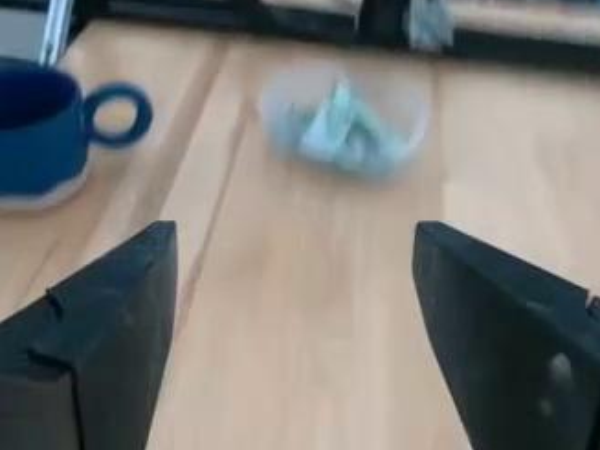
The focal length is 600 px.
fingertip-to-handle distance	16.2 inches
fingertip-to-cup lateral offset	7.7 inches to the left
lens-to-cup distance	20.0 inches
